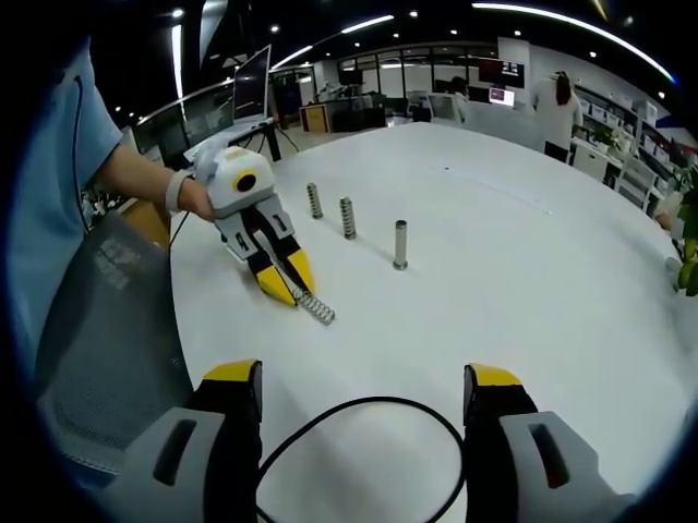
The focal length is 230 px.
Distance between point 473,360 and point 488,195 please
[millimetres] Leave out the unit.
331

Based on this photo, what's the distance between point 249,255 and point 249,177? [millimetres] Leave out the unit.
82

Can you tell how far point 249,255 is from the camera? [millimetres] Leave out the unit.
223

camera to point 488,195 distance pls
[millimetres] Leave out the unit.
375

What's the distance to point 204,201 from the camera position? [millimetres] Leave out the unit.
221

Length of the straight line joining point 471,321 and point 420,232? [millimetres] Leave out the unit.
148

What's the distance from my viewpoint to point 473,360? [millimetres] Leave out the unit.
170

